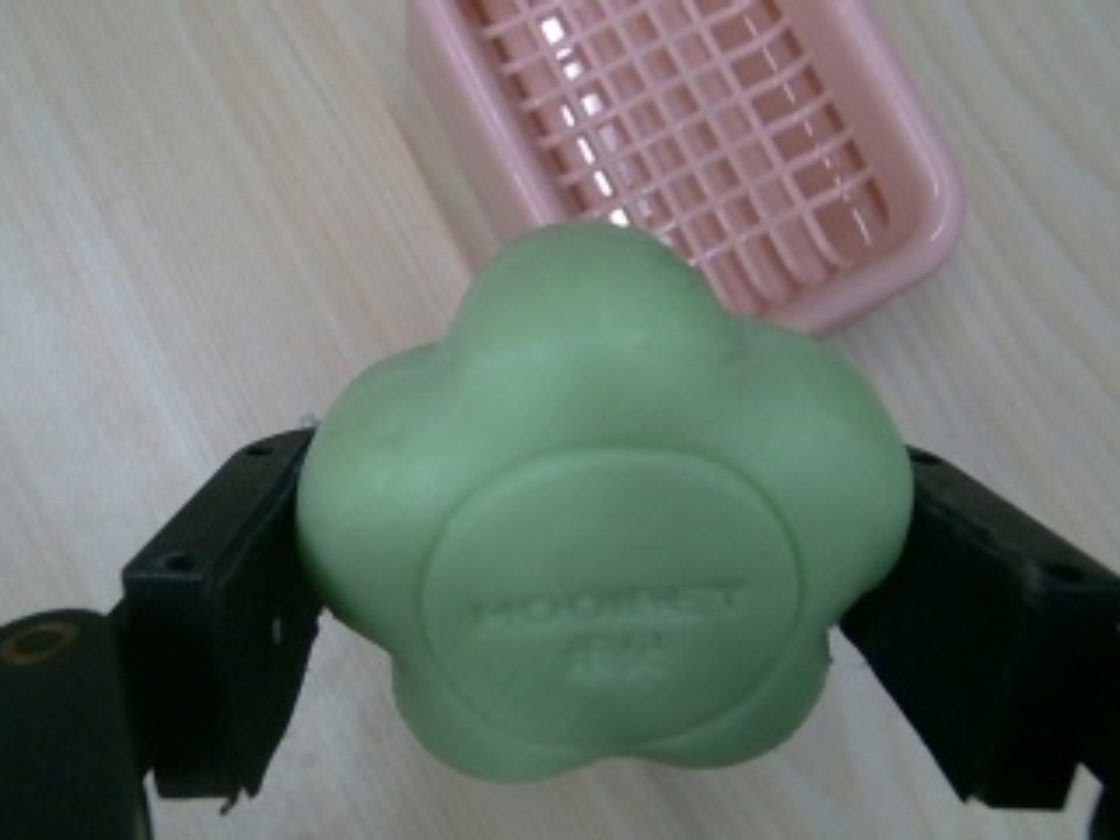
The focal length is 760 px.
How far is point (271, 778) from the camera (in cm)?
17.2
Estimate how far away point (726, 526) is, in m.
0.068
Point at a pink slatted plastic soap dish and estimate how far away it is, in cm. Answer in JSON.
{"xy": [708, 120], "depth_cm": 17.5}
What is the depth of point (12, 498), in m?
0.176
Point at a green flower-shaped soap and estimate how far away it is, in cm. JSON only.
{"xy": [603, 495], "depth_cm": 6.6}
